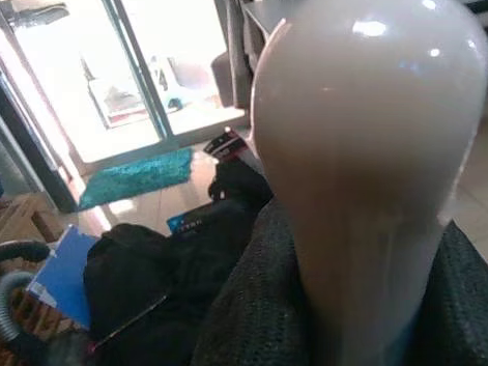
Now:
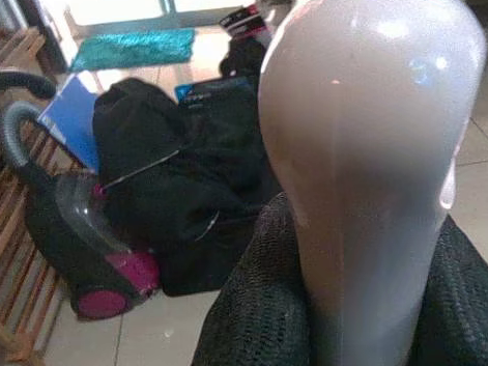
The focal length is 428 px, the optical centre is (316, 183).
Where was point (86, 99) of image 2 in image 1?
[82, 249]
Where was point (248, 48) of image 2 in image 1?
[232, 169]
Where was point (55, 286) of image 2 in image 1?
out of view
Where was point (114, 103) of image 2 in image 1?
[104, 253]
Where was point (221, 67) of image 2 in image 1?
[210, 192]
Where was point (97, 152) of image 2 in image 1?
[89, 309]
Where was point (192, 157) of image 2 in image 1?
[180, 298]
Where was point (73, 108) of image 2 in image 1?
[66, 264]
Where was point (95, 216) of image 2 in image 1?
out of view
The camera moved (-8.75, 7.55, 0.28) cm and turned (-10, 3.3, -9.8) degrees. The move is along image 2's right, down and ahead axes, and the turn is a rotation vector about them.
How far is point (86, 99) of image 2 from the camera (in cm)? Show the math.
In image 1: (82, 249)
Lens distortion: small
With the camera's turn undone = (82, 249) rotated by (10, -3.3, 9.8) degrees = (48, 131)
Shift in x = 48 - 86 = -38 px
Pixels from centre = 48 - 316 = -268 px
Depth = (focal length * move right - pixels from centre * move ahead) / shift = (428 * (-8.75) - (-268) * 0.28) / (-38) = (-3745 - (-75.04)) / (-38) = -3669.96 / (-38) = 96.6 cm
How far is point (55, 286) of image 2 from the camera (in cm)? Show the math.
In image 1: out of view, so can't triangulate
Depth ~ 89.2 cm
